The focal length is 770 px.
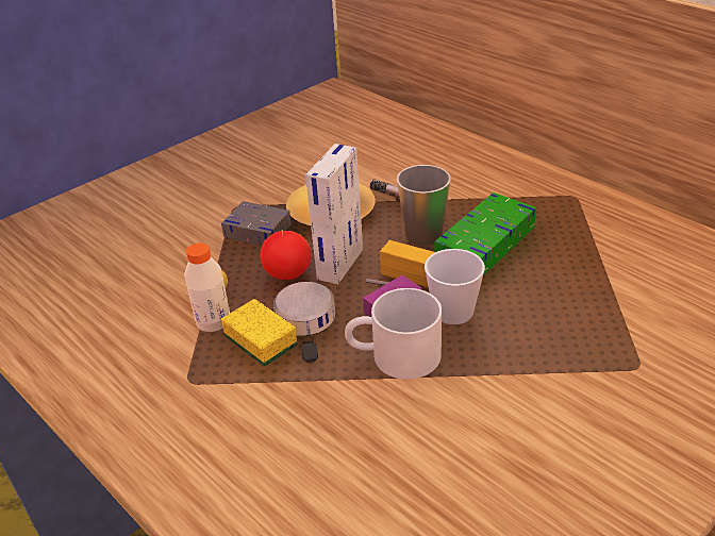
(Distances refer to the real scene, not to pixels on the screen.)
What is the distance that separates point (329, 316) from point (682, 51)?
67.8 centimetres

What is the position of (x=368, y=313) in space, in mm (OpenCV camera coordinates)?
(16, 64, 1101)

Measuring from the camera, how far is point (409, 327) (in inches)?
41.78

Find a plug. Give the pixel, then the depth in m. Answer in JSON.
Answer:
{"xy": [309, 351], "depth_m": 1.039}

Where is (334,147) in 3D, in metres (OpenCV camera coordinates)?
(-0.033, -0.174, 1.121)

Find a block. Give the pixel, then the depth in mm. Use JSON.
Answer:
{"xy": [404, 262], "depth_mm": 1138}

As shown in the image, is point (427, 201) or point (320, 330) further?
point (427, 201)

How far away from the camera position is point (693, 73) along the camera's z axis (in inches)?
46.17

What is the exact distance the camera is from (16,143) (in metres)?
1.321

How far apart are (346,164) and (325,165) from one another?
0.033m

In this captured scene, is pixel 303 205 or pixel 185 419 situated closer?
pixel 185 419

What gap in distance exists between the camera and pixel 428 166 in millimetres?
1219

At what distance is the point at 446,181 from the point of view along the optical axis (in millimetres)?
1203

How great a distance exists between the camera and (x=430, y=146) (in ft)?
4.885

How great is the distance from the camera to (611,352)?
1017mm

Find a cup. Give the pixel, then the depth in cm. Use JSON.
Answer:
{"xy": [423, 204], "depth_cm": 117.3}

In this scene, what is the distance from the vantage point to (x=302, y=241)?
1.154 m

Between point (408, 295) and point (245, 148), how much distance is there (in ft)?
2.060

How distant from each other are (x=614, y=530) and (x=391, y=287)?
450mm
